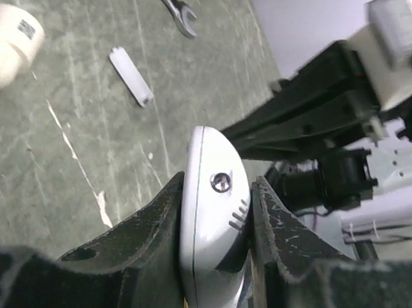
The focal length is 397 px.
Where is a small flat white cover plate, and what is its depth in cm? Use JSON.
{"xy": [129, 76], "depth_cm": 38.9}
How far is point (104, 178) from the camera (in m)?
0.329
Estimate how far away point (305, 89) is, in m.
0.286
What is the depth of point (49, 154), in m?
0.288
